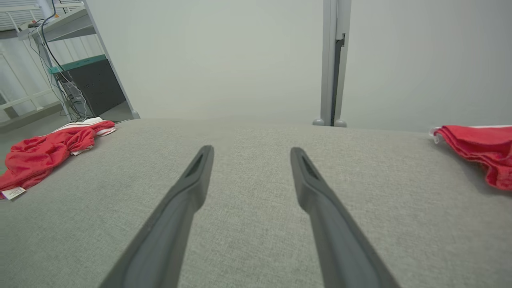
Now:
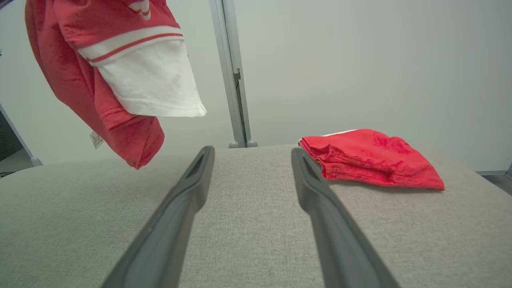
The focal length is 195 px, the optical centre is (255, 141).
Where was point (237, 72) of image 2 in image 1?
[342, 38]
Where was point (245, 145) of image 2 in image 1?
[332, 123]
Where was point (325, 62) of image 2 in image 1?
[467, 29]
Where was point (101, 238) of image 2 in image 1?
[215, 198]
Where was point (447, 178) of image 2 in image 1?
out of view
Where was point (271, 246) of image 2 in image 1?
[426, 259]
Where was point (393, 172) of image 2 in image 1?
out of view
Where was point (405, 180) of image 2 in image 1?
out of view
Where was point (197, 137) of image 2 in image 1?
[279, 109]
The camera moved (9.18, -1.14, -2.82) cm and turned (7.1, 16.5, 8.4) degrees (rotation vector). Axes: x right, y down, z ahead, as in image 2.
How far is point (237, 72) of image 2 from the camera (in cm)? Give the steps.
Match in image 1: (342, 38)
Lens distortion: small
With the camera's turn undone = (342, 38) rotated by (-7.1, -16.5, -8.4) degrees = (266, 67)
Parallax in x = 266 - 237 = 29 px
Pixels from centre = 266 - 255 = 11 px
Depth = (focal length · move right - pixels from centre · move ahead) / parallax = (195 · 9.18 - 11 · (-2.82)) / 29 = (1790.1 - (-31.02)) / 29 = 1821.12 / 29 = 62.8 cm
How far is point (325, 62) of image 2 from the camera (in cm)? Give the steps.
Match in image 1: (467, 29)
Lens distortion: too large to triangulate
Depth ≈ 59.3 cm
